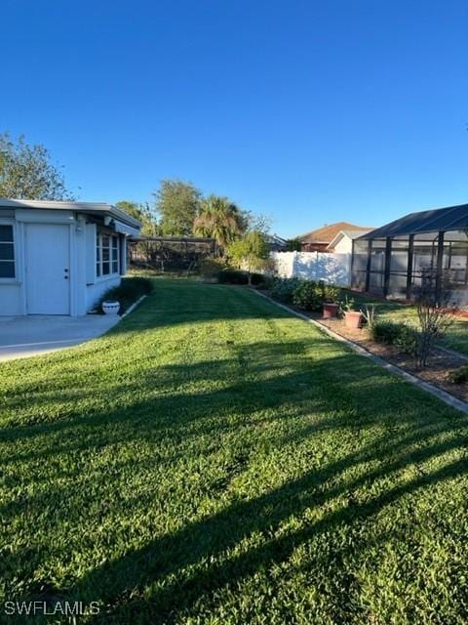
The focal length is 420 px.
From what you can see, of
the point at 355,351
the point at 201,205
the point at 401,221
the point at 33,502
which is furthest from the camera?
the point at 201,205

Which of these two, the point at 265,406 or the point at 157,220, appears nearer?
the point at 265,406

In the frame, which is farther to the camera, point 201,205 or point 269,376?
point 201,205

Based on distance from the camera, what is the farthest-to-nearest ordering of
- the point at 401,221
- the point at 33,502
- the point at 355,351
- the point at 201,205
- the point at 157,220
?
the point at 157,220 → the point at 201,205 → the point at 401,221 → the point at 355,351 → the point at 33,502

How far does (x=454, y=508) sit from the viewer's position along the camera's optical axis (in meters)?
2.64

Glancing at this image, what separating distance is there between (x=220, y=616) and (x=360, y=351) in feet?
19.3

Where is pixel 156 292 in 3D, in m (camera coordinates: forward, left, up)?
(16.52, 3.08, 0.79)

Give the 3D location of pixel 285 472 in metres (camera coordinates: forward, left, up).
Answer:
(3.03, -0.37, -1.16)

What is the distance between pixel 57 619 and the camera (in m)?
1.81

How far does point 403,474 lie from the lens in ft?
10.0

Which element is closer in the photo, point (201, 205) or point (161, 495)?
point (161, 495)

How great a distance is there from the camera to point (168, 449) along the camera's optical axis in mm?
3318

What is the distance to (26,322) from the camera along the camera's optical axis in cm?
918

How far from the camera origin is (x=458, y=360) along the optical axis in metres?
6.65

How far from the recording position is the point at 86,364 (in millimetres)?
5703

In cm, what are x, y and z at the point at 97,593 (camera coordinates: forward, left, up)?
(193, 63, -130)

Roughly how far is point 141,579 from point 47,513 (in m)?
0.83

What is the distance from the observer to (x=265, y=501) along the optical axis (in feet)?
8.76

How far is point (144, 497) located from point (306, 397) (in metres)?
2.42

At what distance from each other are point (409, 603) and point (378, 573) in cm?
19

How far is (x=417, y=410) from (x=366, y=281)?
1572 centimetres

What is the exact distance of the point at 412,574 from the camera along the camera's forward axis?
6.80 ft

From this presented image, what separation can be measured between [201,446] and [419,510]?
1.63 m
